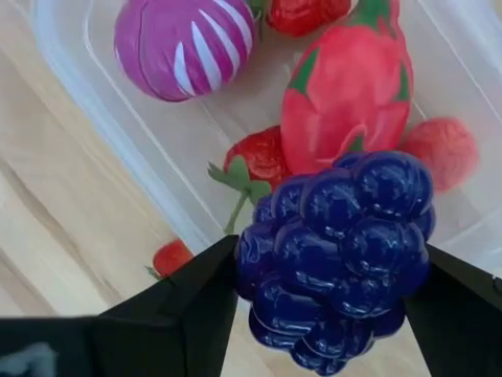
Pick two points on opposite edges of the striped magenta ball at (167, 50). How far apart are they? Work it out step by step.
Real span ≈ 5.1 cm
Edges: (115, 50), (250, 50)
Apparent span = 250 − 115 = 135 px
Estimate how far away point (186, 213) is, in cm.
12.6
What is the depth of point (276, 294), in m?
0.080
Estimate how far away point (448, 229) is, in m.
0.159
